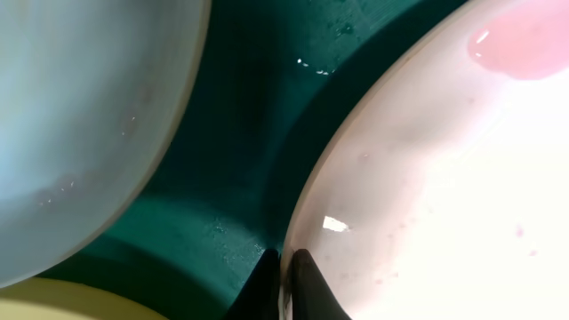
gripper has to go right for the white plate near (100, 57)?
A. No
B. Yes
A
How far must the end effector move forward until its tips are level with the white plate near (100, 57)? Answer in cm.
0.8 centimetres
